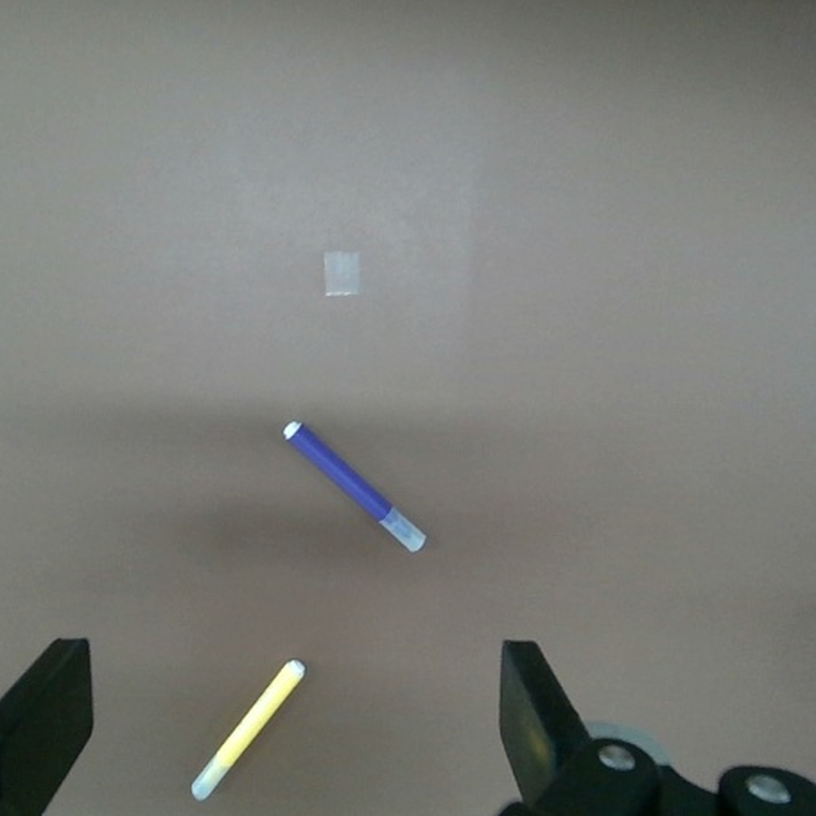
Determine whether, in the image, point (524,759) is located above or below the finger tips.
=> Below.
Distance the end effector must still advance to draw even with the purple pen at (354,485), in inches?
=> 13.5 in.
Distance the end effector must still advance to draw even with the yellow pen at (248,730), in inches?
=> 13.6 in.
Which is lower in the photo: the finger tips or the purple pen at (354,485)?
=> The finger tips.
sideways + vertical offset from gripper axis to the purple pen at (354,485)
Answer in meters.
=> 0.019 m right, 0.035 m down.
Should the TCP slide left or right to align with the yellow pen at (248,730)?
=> Left.
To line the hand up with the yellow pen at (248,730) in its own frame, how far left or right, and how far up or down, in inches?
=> 2.4 in left, 8.9 in down.
